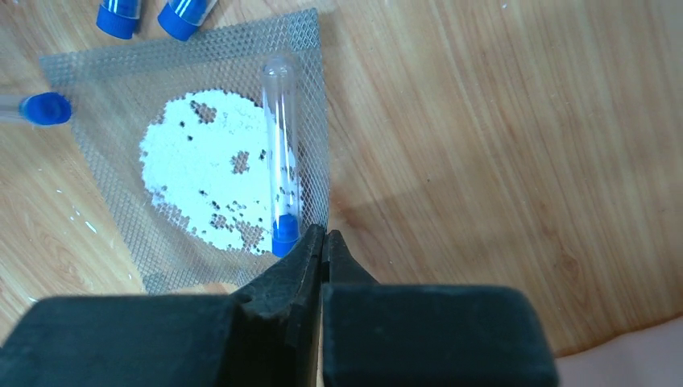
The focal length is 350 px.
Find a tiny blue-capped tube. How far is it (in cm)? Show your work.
Location: (119, 22)
Endpoints: (97, 19), (138, 19)
Span in pixels = 138 − 97 = 41 px
Physical span ≈ 1.5 cm
Depth = focal length × physical span ÷ span in pixels = 350 × 1.5 ÷ 41 = 12.8 cm
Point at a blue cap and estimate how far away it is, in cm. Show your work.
Location: (46, 108)
Endpoints: (45, 93), (45, 125)
Span in pixels = 125 − 93 = 32 px
Physical span ≈ 1.4 cm
Depth = focal length × physical span ÷ span in pixels = 350 × 1.4 ÷ 32 = 15.3 cm
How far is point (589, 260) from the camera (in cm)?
13.6
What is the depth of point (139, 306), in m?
0.033
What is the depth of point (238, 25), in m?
0.132
